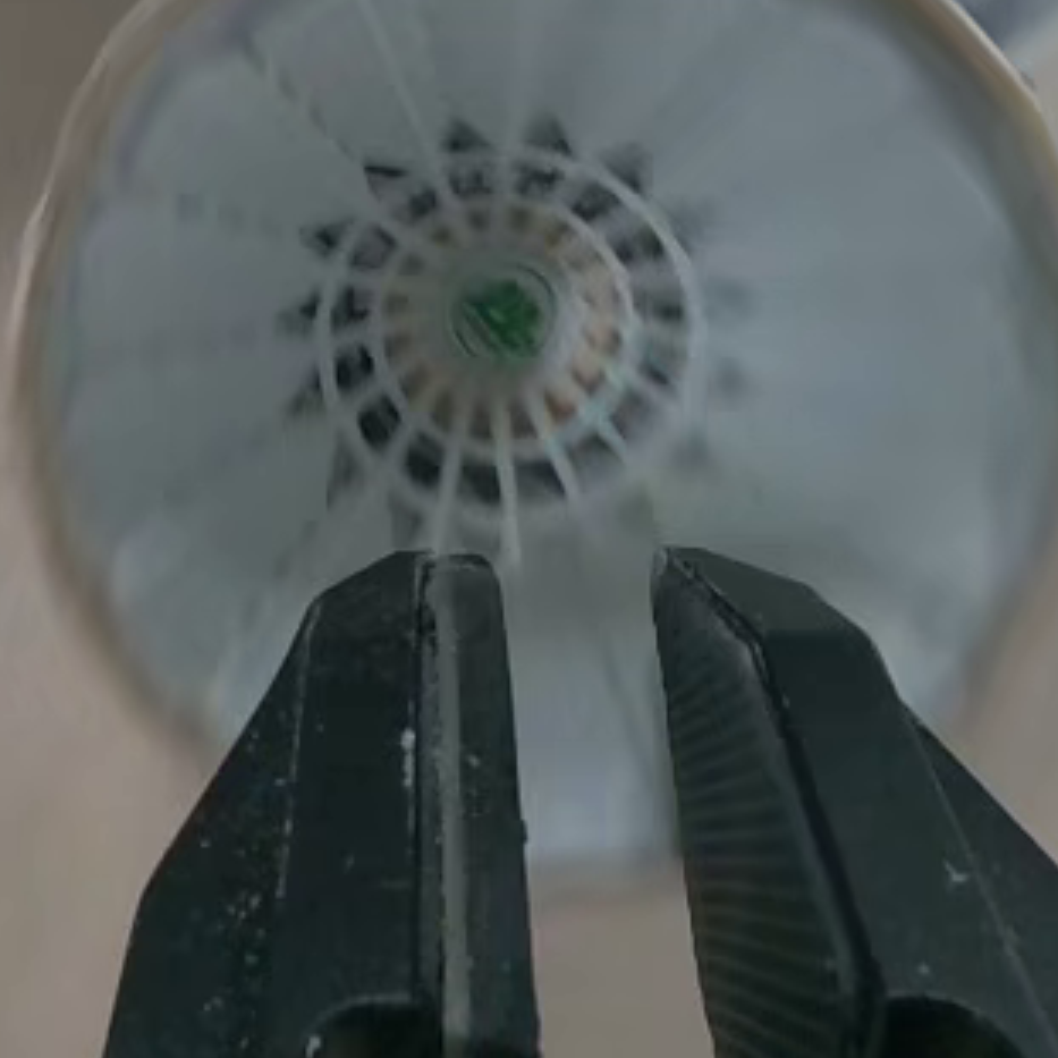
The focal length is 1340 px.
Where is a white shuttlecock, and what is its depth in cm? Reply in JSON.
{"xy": [552, 209], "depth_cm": 12.5}
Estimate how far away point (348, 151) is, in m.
0.12
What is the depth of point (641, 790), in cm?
10.2
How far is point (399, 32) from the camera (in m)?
0.11
